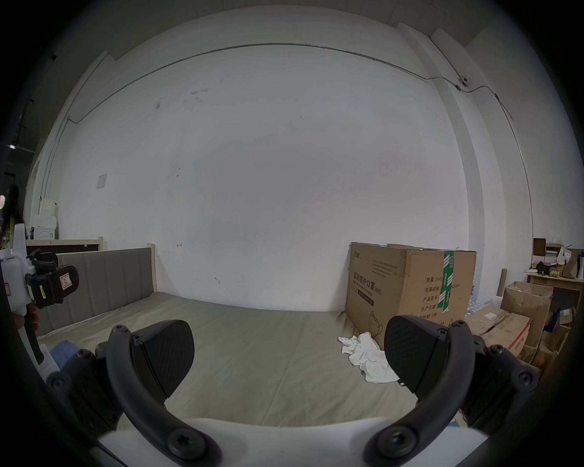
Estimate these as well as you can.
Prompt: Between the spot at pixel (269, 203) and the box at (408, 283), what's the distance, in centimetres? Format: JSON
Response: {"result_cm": 92.8}

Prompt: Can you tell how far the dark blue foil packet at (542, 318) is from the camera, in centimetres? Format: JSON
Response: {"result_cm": null}

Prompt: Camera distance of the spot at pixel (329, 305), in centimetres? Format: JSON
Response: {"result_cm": 114.0}

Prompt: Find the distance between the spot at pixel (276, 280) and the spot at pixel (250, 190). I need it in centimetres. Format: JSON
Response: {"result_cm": 63.7}

